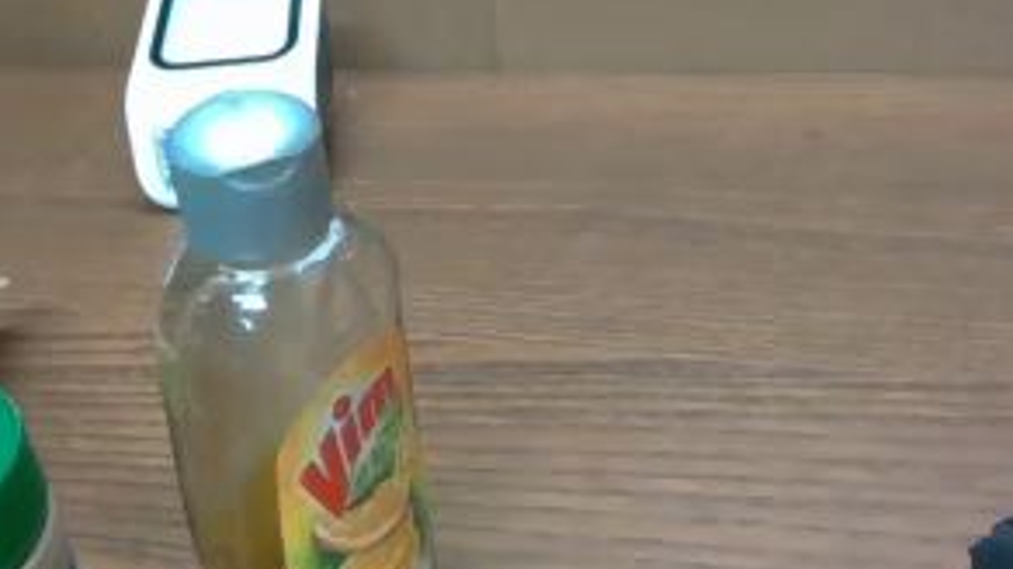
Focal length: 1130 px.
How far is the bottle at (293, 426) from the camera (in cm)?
24.0
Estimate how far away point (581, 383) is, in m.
0.393
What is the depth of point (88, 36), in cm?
72.6
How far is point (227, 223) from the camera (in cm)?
21.8
